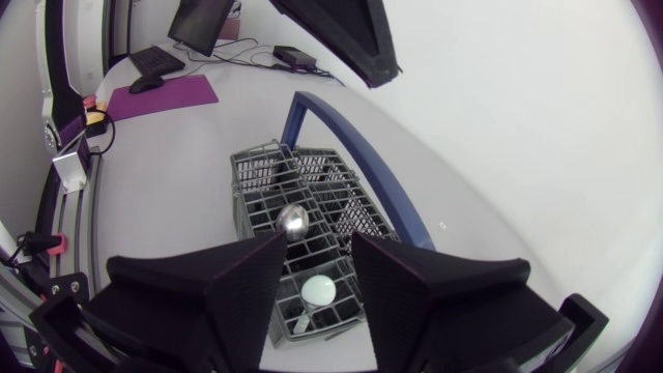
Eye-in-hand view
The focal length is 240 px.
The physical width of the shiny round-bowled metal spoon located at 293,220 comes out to 2.8 cm.
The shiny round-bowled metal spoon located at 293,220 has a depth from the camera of 19.8 cm.
